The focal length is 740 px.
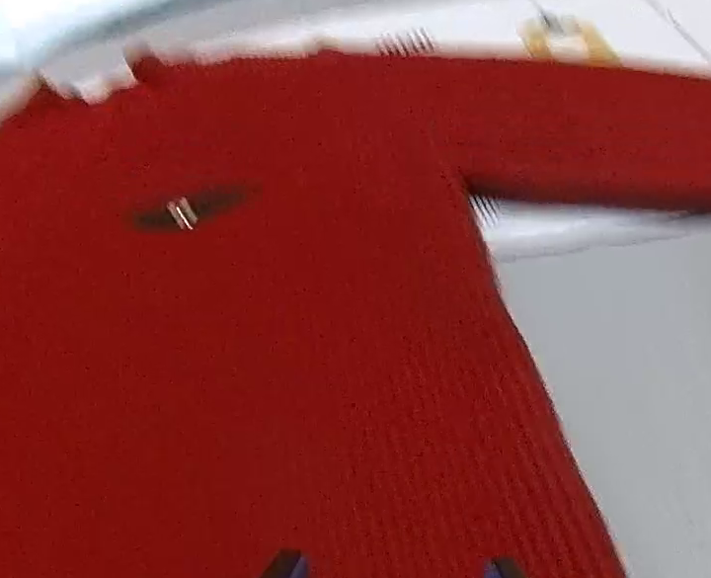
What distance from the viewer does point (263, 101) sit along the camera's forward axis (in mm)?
444

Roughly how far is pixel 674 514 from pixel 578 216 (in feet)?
0.561

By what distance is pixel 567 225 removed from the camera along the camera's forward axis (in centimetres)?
36.2

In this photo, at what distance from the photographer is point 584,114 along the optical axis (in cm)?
39.5

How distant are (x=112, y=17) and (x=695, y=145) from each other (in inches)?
22.50

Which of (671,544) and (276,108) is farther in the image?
(276,108)

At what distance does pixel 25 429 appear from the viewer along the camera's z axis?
28.5 centimetres

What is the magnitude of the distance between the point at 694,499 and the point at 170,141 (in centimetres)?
34.3

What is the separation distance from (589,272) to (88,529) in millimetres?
246

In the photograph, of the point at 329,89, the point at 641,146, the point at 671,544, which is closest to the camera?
the point at 671,544

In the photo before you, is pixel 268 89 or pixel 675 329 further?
pixel 268 89

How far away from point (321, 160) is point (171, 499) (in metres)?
0.202

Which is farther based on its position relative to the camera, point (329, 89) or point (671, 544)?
point (329, 89)

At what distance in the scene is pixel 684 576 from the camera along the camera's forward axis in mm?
225

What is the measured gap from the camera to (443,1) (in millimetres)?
581

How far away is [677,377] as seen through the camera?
28.5 cm

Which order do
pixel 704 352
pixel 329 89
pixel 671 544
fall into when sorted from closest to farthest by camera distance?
pixel 671 544 → pixel 704 352 → pixel 329 89

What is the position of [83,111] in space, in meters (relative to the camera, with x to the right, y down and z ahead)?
(-0.193, -0.130, 0.489)

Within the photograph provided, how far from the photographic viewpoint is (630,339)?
0.304 metres

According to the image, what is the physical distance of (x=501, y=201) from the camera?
14.91 inches

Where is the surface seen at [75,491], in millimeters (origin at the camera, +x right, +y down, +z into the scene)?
(-107, 74, 258)

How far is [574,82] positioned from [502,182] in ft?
0.350

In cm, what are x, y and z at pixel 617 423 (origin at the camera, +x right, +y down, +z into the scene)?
(10.4, 5.2, 27.5)
